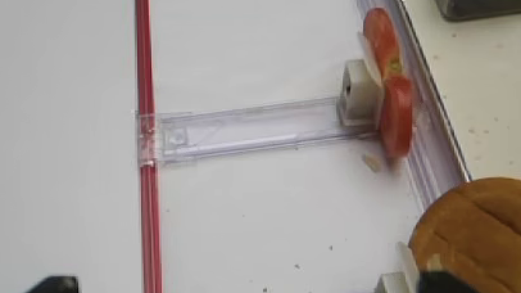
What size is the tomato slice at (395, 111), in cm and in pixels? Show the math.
Real span ~ 4.6 cm
Edge pixels: (394, 158), (397, 76)
Span in pixels = sqrt((397 - 394)**2 + (158 - 76)**2) = 82 px
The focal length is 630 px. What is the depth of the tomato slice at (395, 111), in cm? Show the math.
Distance = focal length * real span / span in pixels = 630 * 4.6 / 82 = 35.3 cm
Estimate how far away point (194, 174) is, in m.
0.39
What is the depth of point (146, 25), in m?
0.47
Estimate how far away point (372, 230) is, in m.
0.36
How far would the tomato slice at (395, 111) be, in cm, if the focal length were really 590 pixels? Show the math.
Distance = focal length * real span / span in pixels = 590 * 4.6 / 82 = 33.1 cm
